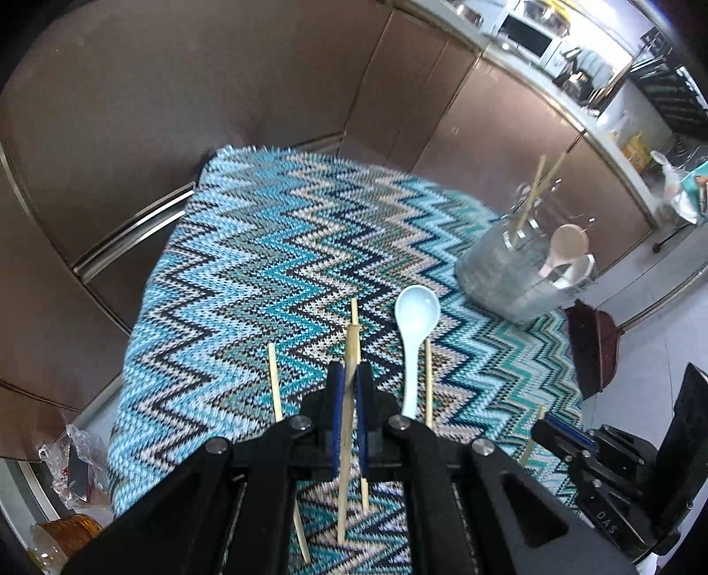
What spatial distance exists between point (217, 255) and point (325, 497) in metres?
0.240

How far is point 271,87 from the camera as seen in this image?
0.943 feet

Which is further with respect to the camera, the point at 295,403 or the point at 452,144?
the point at 452,144

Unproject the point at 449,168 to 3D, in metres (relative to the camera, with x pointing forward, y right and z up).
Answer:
(0.966, 0.403, 0.526)

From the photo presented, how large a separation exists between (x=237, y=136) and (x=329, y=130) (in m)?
0.224

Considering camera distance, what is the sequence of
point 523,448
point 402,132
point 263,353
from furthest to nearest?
point 402,132
point 523,448
point 263,353

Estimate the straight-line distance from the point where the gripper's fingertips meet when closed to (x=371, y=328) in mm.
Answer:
128

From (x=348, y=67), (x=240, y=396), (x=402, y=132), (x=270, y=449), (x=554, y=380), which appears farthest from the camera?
(x=402, y=132)

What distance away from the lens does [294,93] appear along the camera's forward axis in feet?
1.077

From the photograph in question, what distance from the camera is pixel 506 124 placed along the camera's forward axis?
0.699 meters

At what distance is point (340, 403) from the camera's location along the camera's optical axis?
9.3 cm

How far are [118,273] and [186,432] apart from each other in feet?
0.927

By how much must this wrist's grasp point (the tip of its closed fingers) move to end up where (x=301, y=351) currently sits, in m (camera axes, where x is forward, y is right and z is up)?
(0.097, -0.041, -0.011)

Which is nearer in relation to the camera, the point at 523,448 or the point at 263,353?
the point at 263,353

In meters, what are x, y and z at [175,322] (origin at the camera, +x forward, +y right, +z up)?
(0.202, -0.153, -0.021)

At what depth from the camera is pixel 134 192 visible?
0.798 ft

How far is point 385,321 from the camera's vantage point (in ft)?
0.868

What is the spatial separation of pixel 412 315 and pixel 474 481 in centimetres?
21.0

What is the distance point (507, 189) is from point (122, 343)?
125.6 cm

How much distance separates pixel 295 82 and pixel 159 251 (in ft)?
1.081

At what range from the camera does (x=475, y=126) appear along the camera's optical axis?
2.560 ft

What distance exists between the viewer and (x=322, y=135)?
0.470 metres

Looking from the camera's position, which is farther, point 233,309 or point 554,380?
point 554,380

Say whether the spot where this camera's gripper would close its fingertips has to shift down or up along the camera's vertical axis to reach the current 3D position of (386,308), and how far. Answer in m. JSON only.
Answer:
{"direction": "up", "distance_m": 0.024}

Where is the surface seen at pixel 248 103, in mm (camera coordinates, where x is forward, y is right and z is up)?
(284, -139, 268)

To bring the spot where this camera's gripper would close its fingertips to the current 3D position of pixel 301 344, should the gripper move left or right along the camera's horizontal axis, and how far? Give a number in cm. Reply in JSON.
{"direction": "left", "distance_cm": 4.2}

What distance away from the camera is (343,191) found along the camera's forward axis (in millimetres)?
336
